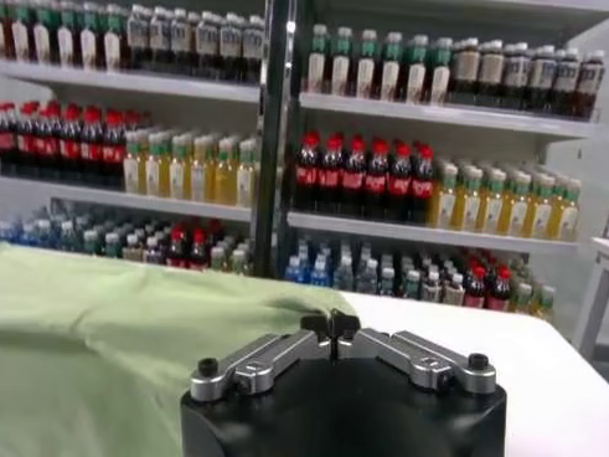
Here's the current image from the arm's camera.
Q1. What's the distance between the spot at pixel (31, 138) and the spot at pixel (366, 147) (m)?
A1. Approximately 1.09 m

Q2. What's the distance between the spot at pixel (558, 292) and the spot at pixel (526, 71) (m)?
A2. Approximately 0.71 m

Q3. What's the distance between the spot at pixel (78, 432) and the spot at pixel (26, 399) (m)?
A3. Approximately 0.06 m

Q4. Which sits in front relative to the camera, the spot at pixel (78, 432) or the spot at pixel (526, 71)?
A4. The spot at pixel (78, 432)

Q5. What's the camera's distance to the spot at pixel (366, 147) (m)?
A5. Approximately 1.43 m

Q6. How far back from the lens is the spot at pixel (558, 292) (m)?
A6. Approximately 1.29 m

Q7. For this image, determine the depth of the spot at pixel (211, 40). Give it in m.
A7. Approximately 1.23 m

